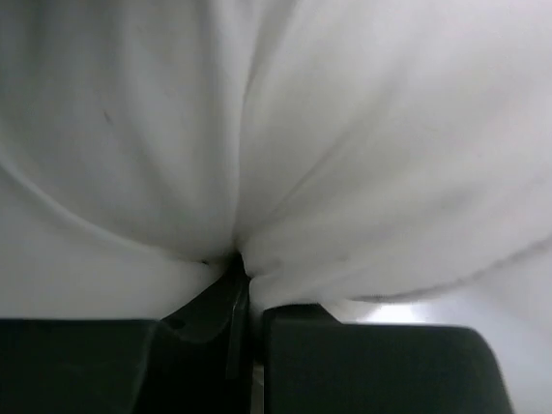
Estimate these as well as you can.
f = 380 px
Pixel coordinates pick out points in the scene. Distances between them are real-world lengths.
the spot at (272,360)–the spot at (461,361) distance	1.5 centimetres.
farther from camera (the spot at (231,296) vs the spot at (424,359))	The spot at (231,296).
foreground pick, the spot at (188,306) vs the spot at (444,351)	The spot at (444,351).
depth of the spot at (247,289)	9.8 centimetres.
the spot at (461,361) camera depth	3.0 centimetres.
